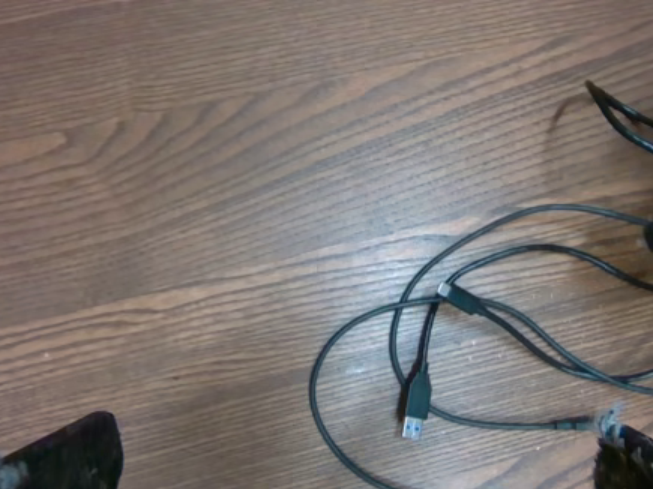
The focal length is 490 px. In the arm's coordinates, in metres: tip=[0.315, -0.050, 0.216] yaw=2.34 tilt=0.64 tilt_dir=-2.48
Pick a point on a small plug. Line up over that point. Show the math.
Small plug: pixel (419, 387)
Where the gripper would land: (337, 385)
Offset right in the picture: about 0.052 m
Offset up in the picture: about 0.000 m
Picture right, in the arm's axes = (cos(yaw), sin(yaw)) = (cos(2.34), sin(2.34)) = (-0.696, 0.718)
Picture up, in the arm's axes = (-sin(yaw), cos(yaw)) = (-0.718, -0.696)
Move = offset right * picture right + offset up * picture up = 0.052 * (-0.696, 0.718) + 0.000 * (-0.718, -0.696) = (-0.036, 0.037) m
Goal = tip + move = (0.315, -0.050) + (-0.036, 0.037) = (0.279, -0.013) m
Distance to move = sqrt((-0.036)^2 + 0.037^2) = 0.052 m
Already lined up (within 0.02 m)? 0.052 >= 0.02, so no
